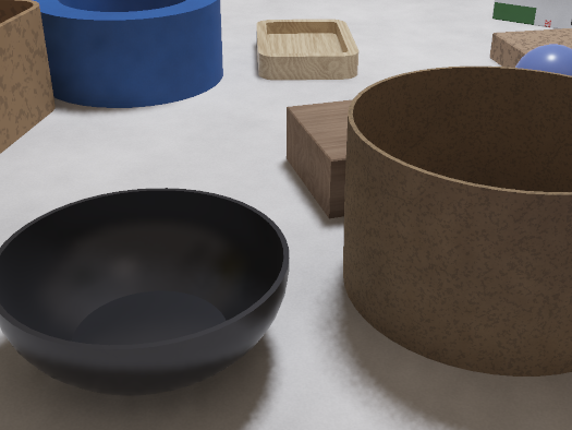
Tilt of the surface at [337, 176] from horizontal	90°
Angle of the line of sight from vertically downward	61°
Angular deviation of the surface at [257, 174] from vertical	90°
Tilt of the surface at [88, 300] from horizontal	36°
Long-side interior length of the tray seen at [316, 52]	2.7 inches
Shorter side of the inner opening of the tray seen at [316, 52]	1.9 inches
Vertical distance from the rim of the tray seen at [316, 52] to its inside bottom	0.3 inches
